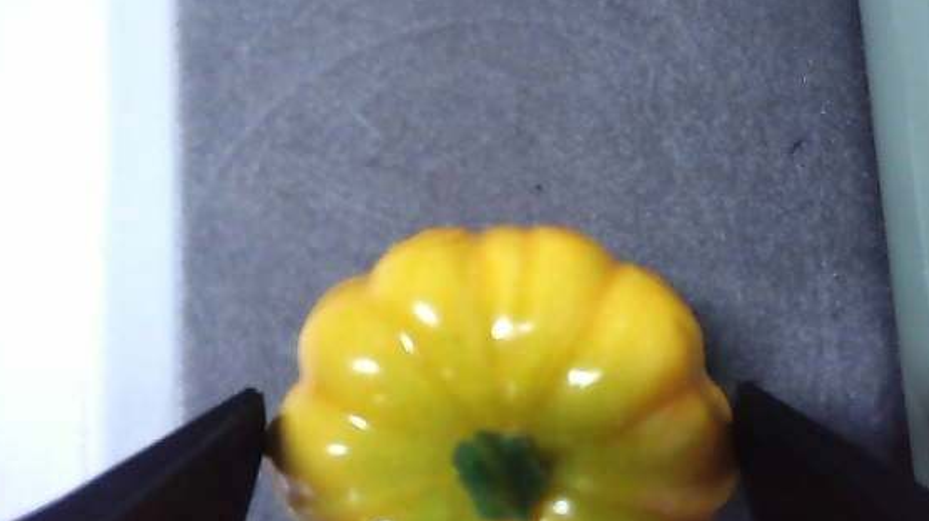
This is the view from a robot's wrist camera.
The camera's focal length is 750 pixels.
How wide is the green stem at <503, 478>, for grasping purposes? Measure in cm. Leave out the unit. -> 1.2
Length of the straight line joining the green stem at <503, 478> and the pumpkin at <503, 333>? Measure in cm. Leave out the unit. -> 1.9
